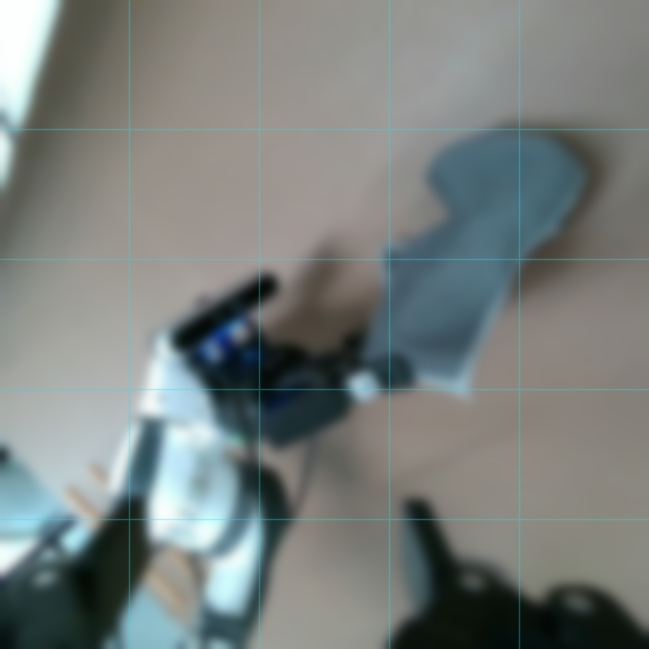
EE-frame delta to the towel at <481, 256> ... 12.1 centimeters to the right / 8.4 centimeters up / 18.5 centimeters forward.
